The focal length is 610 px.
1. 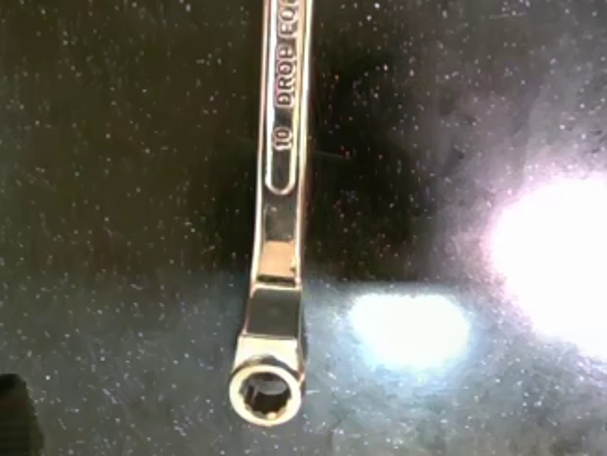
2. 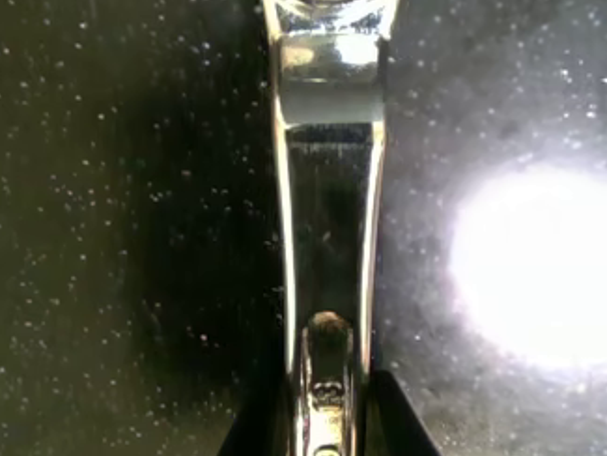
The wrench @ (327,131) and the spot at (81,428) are 0.064 meters apart.
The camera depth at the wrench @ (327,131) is 0.085 meters.
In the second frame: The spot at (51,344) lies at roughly 0.100 meters from the camera.
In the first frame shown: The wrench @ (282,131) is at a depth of 0.145 meters.
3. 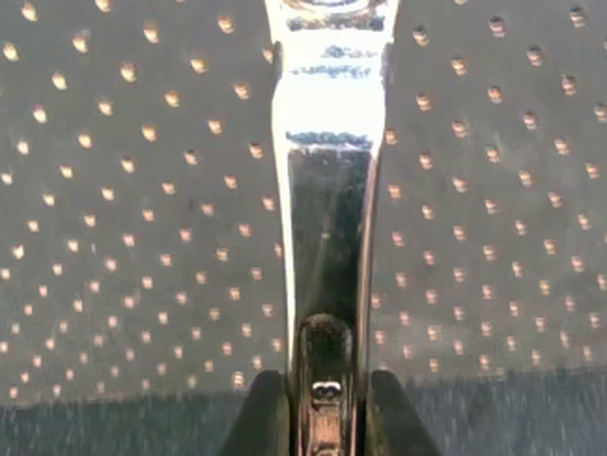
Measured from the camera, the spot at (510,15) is 0.195 meters away.
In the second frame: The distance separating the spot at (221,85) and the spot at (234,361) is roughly 0.044 meters.
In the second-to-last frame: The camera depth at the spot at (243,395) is 0.102 meters.
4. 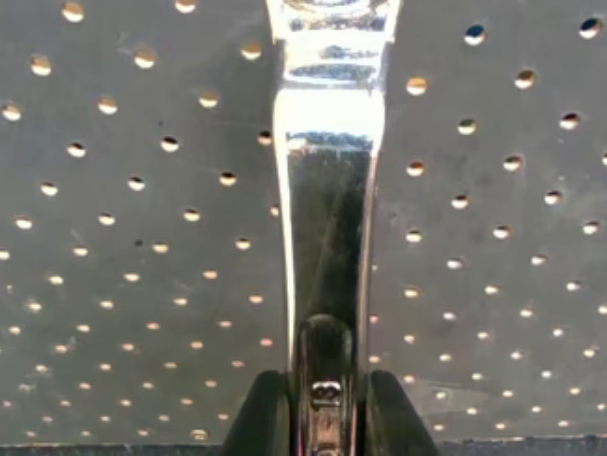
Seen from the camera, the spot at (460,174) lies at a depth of 0.164 meters.
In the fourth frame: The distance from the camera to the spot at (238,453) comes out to 0.075 meters.
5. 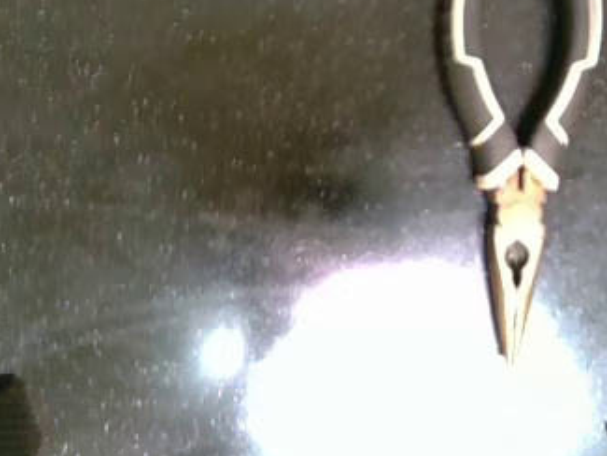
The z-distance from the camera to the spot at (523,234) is 0.234 meters.
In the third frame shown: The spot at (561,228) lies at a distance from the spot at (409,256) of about 0.065 meters.
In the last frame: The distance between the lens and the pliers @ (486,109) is 0.228 meters.
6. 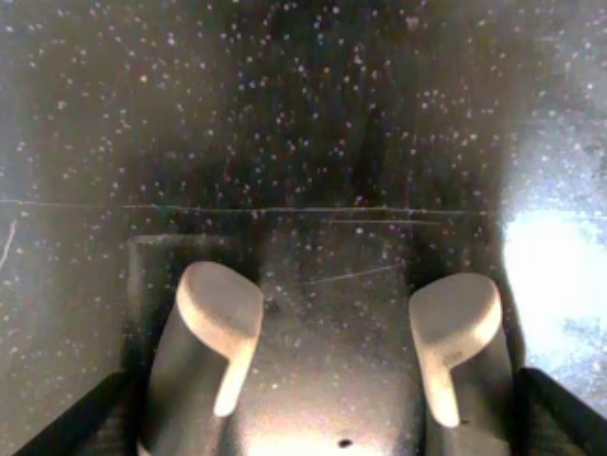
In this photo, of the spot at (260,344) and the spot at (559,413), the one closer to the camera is the spot at (559,413).
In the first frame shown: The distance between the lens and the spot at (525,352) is 0.157 meters.
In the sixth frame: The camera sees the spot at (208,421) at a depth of 0.083 meters.
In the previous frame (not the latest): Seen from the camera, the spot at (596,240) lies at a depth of 0.240 meters.
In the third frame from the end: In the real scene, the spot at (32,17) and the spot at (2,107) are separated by 0.029 meters, point to point.
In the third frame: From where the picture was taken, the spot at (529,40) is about 0.201 meters away.
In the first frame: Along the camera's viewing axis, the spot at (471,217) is 0.150 meters out.
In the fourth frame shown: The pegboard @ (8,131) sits 0.160 meters from the camera.
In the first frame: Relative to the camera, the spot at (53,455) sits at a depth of 0.172 meters.
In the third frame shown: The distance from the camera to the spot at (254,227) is 0.261 meters.
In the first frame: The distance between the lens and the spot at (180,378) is 0.165 meters.
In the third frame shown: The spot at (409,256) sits 0.270 meters from the camera.
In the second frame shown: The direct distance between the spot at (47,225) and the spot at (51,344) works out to 0.020 meters.
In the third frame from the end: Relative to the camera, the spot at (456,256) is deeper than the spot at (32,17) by 0.051 meters.
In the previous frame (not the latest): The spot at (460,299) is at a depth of 0.241 meters.
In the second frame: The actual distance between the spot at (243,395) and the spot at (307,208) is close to 0.035 meters.
